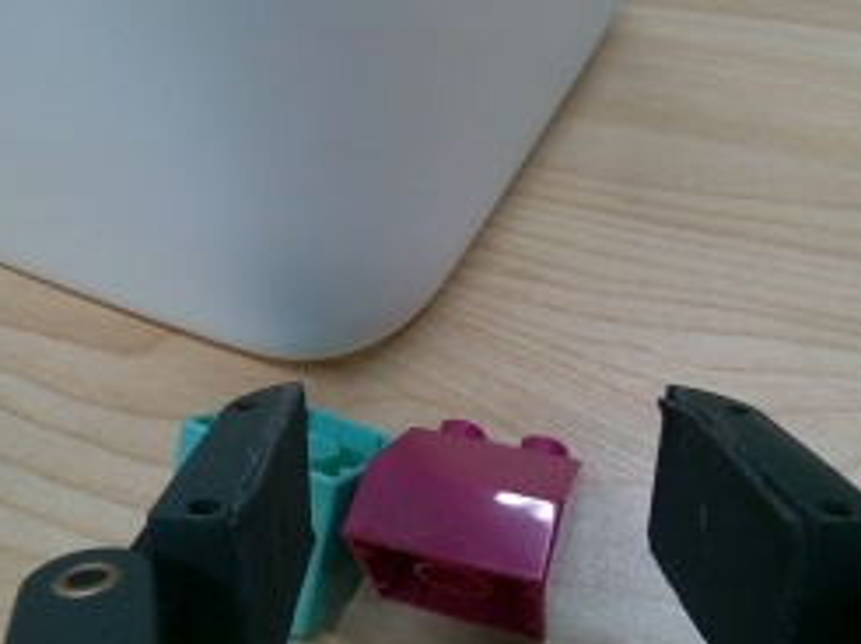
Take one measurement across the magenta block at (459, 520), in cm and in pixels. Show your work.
Real span ≈ 2.8 cm
Edges: (356, 500), (555, 540)
Span in the image = √((555 - 356)² + (540 - 500)²) = 203 px
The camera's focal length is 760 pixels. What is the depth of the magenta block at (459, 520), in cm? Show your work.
Depth = focal length × real span / span in the image = 760 × 2.8 / 203 = 10.5 cm
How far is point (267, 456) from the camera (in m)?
0.087
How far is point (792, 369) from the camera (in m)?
0.155
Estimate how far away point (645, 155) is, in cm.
19.2
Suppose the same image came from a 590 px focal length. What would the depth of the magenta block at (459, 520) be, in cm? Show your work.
Depth = focal length × real span / span in the image = 590 × 2.8 / 203 = 8.1 cm
